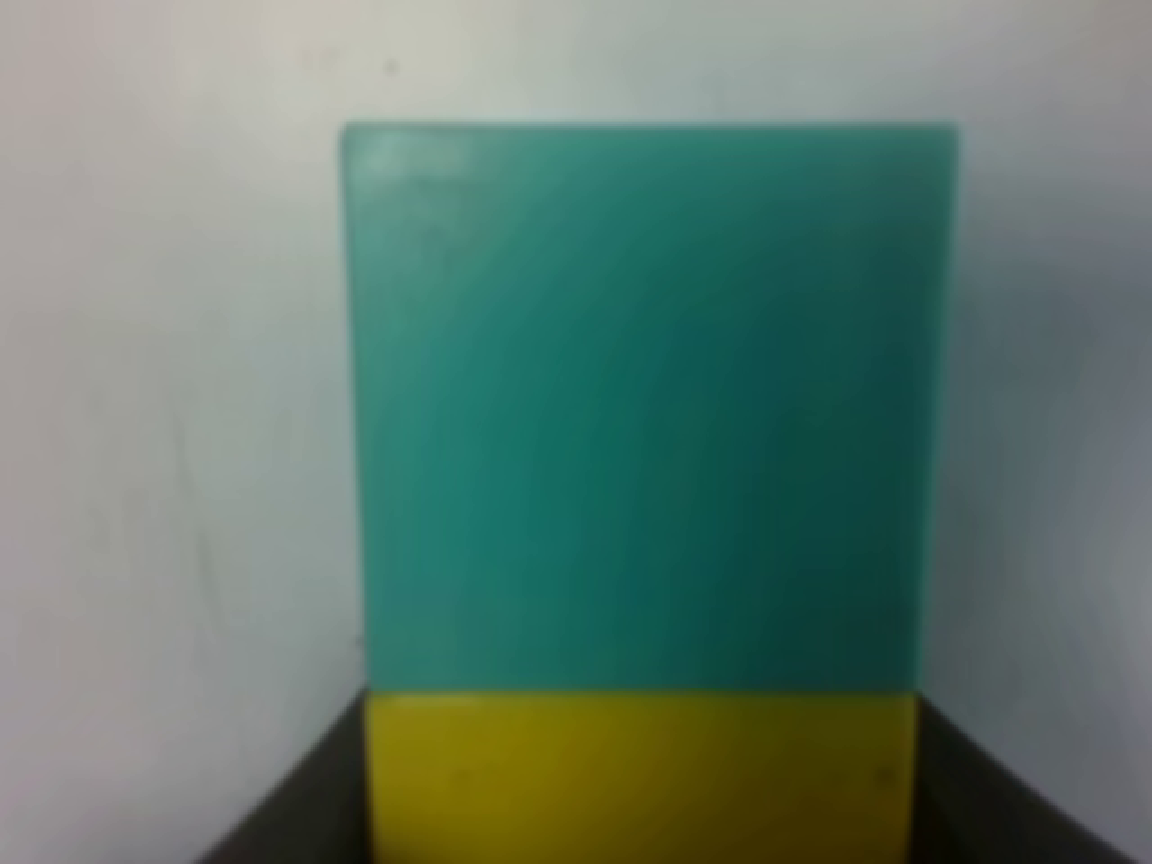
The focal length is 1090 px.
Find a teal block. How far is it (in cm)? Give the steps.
Location: (645, 351)
Edges: (648, 128), (648, 688)
Apparent span = 688 - 128 = 560 px
True span ≈ 4.4 cm
Distance from the camera = focal length × true span / apparent span = 1090 × 4.4 / 560 = 8.6 cm
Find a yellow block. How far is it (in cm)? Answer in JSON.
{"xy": [494, 778], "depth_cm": 9.2}
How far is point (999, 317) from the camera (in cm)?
11.1
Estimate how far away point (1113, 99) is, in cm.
10.6
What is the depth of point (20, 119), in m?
0.106
